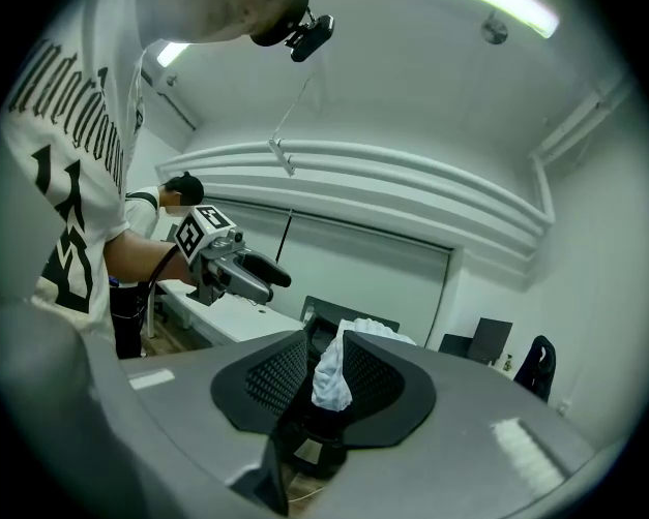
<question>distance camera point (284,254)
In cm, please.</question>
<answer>167.3</answer>
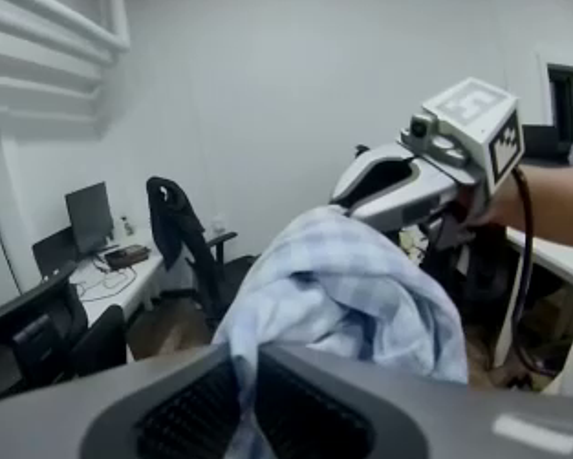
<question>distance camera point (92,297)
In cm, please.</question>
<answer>105.8</answer>
